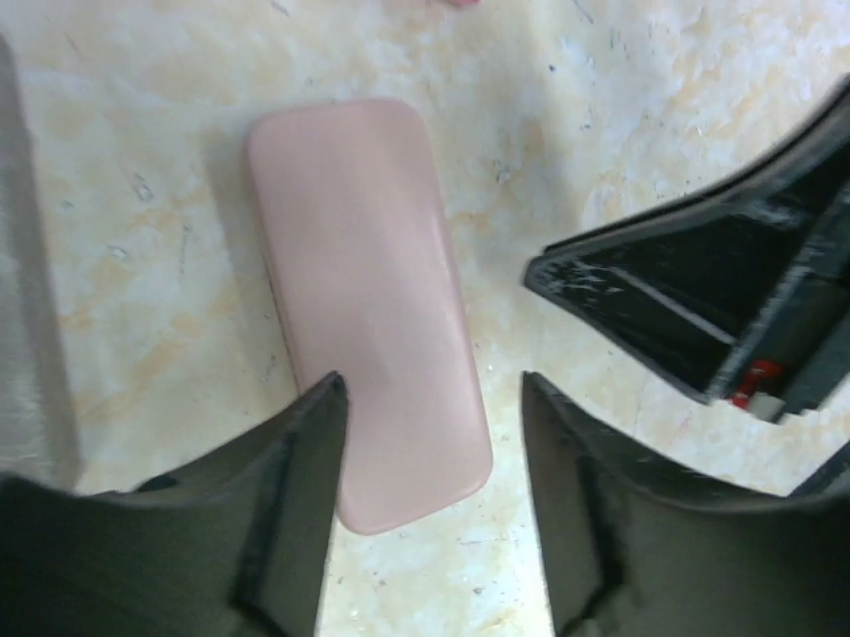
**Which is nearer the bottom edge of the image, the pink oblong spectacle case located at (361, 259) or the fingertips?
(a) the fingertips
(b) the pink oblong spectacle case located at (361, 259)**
a

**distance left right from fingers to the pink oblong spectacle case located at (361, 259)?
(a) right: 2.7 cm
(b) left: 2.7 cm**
b

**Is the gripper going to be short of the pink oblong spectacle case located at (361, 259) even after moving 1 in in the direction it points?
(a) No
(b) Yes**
b

